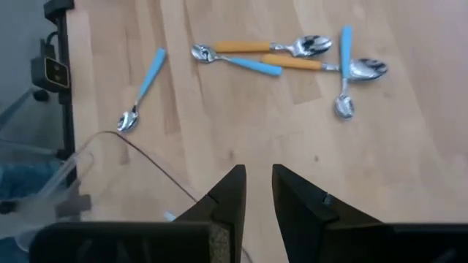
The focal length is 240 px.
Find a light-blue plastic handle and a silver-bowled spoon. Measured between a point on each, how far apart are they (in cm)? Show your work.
Light-blue plastic handle: pixel (270, 69), depth ≈ 38.5 cm
Silver-bowled spoon: pixel (129, 119), depth ≈ 38.7 cm
Offset in the image plane ≈ 24.7 cm
Depth offset = 38.7 − 38.5 = 0.2 cm
Distance = √(offset in the image plane² + depth offset²) = √(24.7² + 0.2²) = 24.7 cm
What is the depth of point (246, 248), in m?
0.35
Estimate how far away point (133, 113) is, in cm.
39.2
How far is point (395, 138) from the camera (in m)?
0.35
